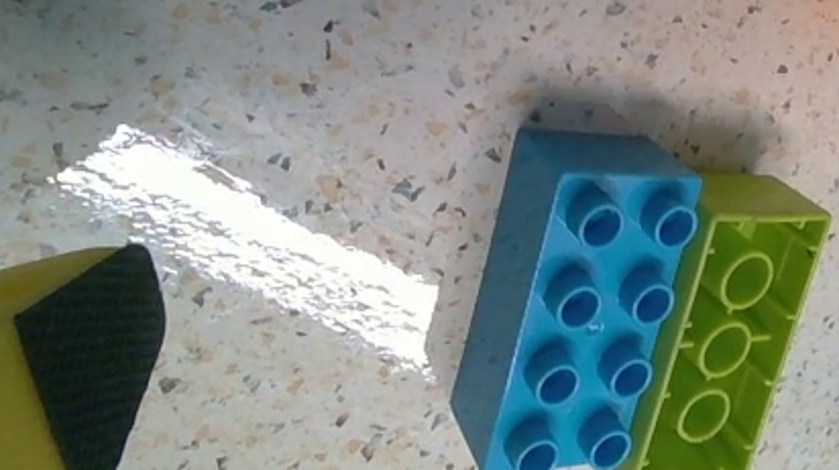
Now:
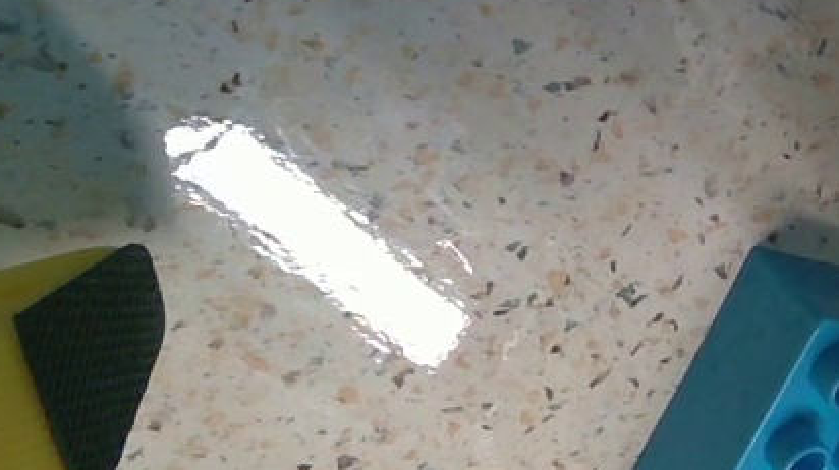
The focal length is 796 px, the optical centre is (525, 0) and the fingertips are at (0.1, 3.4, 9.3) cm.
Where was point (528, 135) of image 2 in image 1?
[258, 53]
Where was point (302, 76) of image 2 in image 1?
[19, 31]
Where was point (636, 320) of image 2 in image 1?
[421, 212]
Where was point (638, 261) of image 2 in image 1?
[405, 156]
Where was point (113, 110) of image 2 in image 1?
out of view
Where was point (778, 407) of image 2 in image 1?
[546, 259]
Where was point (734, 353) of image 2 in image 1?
[527, 230]
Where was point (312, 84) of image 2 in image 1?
[31, 36]
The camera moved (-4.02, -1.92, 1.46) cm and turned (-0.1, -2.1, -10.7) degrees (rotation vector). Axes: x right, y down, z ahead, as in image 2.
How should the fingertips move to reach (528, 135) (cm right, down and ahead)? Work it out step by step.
Same point in image 1: (258, 53)
Lens distortion: small
Without the rotation = (258, 53) rotated by (0.1, 2.1, 10.7) degrees = (285, 4)
Parallax in x = 285 - 528 = -243 px
Pixels from centre = 285 - 525 = -240 px
Depth = (focal length * move right - pixels from centre * move ahead) / parallax = (796 * (-4.02) - (-240) * 1.46) / (-243) = (-3199.92 - (-350.4)) / (-243) = -2849.52 / (-243) = 11.7 cm
Right of the camera = (x - centre x) * depth / focal length = (528 - 525) * 11.7 / 796 = 0.0 cm
Down from the camera = (y - centre y) * depth / focal length = (135 - 0) * 11.7 / 796 = 2.0 cm
From the fingertips = (right, down, depth) - fingertips = (0.0, 2.0, 11.7) - (0.1, 3.4, 9.3) = (-0.1, -1.4, 2.4) cm
If I closed now, would that point be between the fingertips? no
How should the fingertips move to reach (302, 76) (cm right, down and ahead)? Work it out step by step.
Same point in image 1: (19, 31)
Lens distortion: small
Without the rotation = (19, 31) rotated by (0.1, 2.1, 10.7) degrees = (62, -61)
Parallax in x = 62 - 302 = -240 px
Pixels from centre = 62 - 525 = -463 px
Depth = (focal length * move right - pixels from centre * move ahead) / parallax = (796 * (-4.02) - (-463) * 1.46) / (-240) = (-3199.92 - (-675.98)) / (-240) = -2523.94 / (-240) = 10.5 cm
Right of the camera = (x - centre x) * depth / focal length = (302 - 525) * 10.5 / 796 = -2.9 cm
Down from the camera = (y - centre y) * depth / focal length = (76 - 0) * 10.5 / 796 = 1.0 cm
From the fingertips = (right, down, depth) - fingertips = (-2.9, 1.0, 10.5) - (0.1, 3.4, 9.3) = (-3.0, -2.4, 1.2) cm
If I closed now, would that point be between the fingertips? no
